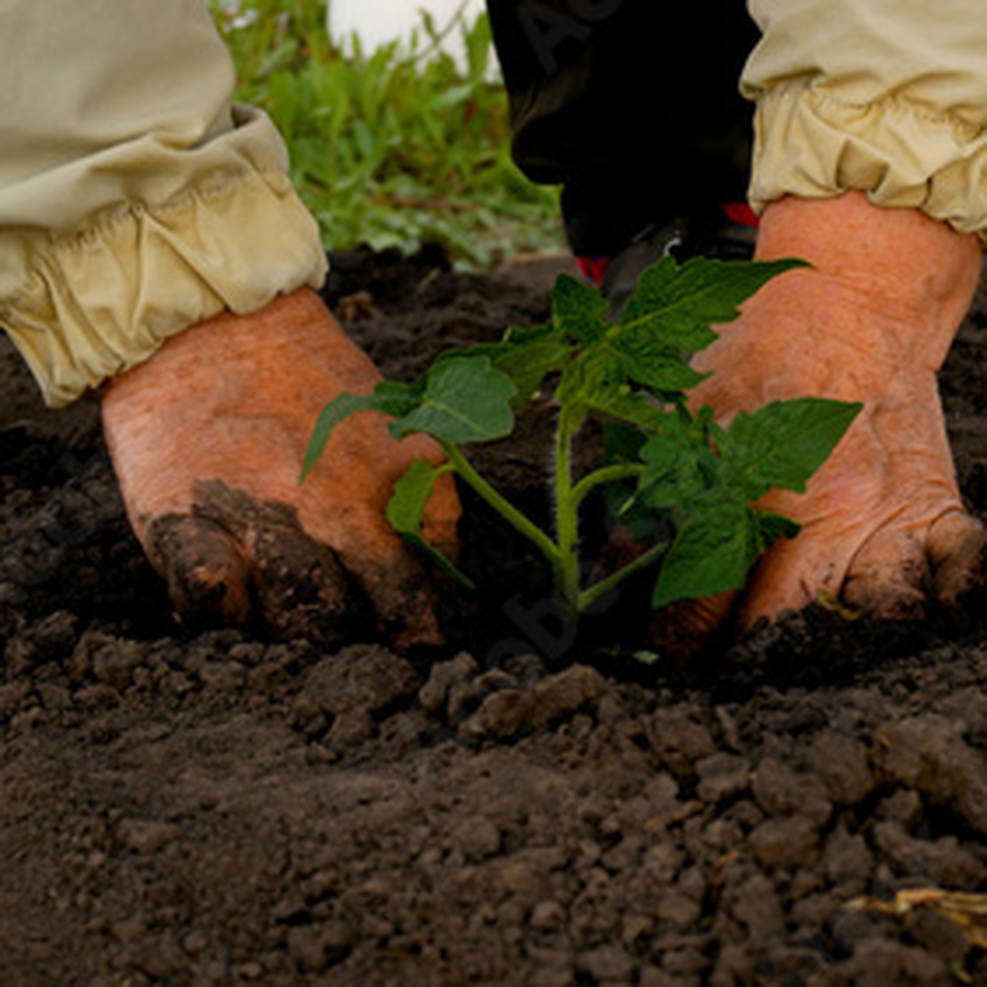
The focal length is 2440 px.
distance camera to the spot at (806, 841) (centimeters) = 64.4
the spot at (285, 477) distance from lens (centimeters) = 79.7
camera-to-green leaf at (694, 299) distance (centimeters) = 71.9
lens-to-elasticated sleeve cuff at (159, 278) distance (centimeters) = 80.3
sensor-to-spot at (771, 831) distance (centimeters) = 64.5
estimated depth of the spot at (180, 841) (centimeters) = 66.9
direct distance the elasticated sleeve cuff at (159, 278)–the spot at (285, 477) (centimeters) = 7.8
